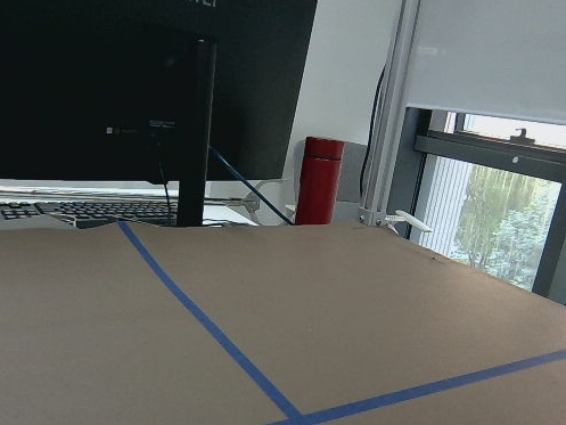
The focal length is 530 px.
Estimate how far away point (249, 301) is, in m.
0.469
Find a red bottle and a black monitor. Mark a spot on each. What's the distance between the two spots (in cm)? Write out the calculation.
Red bottle: at (319, 170), depth ≈ 82.1 cm
Black monitor: at (87, 66), depth ≈ 66.7 cm
Offset in the image plane ≈ 32.7 cm
Depth offset = 82.1 - 66.7 = 15.4 cm
Distance = √(offset in the image plane² + depth offset²) = √(32.7² + 15.4²) = 36.1 cm
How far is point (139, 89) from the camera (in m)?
0.720
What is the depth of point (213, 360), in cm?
36.2
